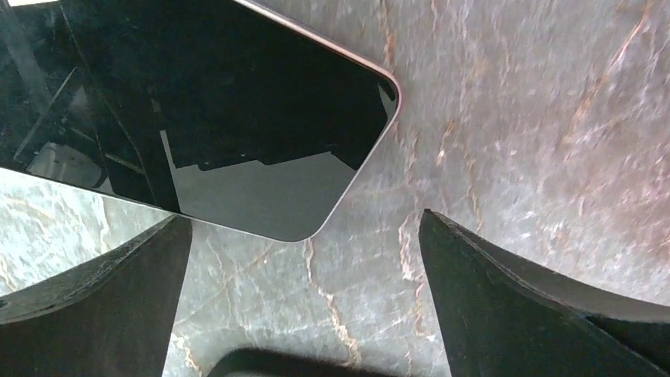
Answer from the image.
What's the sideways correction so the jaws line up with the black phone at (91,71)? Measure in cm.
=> Left 5.6 centimetres.
